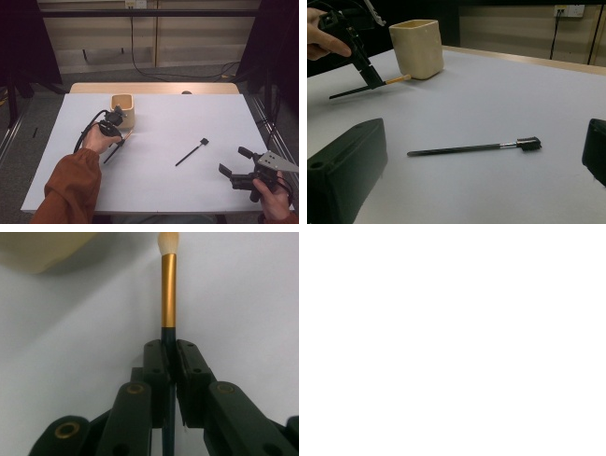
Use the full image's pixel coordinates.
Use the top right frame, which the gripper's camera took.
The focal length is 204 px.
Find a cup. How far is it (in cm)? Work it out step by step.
Pixel: (416, 46)
Opposite edges: (395, 53), (441, 45)
Apparent span = √((441 - 395)² + (53 - 45)²) = 47 px
True span ≈ 9.6 cm
Depth = focal length · true span / apparent span = 204 · 9.6 / 47 = 41.7 cm
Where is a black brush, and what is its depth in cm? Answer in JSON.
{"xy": [473, 148], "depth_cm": 24.9}
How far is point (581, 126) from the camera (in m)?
0.268
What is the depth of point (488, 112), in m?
0.316
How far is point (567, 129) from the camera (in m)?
0.266
